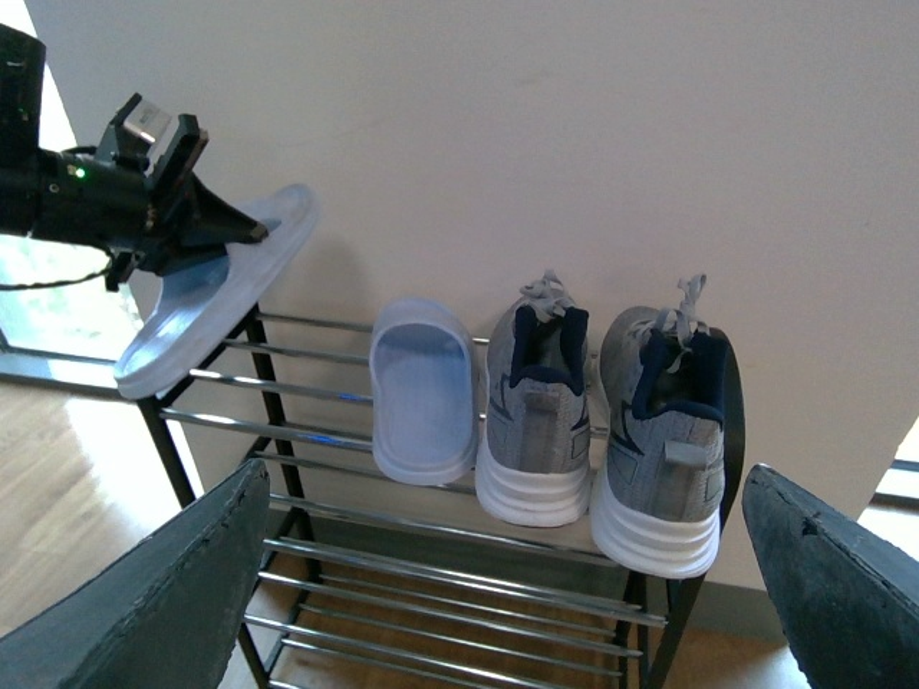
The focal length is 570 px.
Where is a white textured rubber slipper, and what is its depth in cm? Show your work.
Position in the image: (422, 362)
Endpoints: (373, 392), (474, 389)
Apparent size = sqrt((474 - 373)**2 + (392 - 389)**2) = 101 px
Actual size ~ 8.2 cm
Depth = focal length * actual size / apparent size = 570 * 8.2 / 101 = 46.3 cm
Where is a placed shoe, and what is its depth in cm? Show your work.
Position in the image: (534, 462)
Endpoints: (488, 399), (585, 399)
Apparent size = 585 - 488 = 97 px
Actual size ~ 6.6 cm
Depth = focal length * actual size / apparent size = 570 * 6.6 / 97 = 38.8 cm
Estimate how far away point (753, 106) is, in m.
0.456
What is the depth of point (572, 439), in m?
0.375
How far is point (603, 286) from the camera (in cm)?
55.5
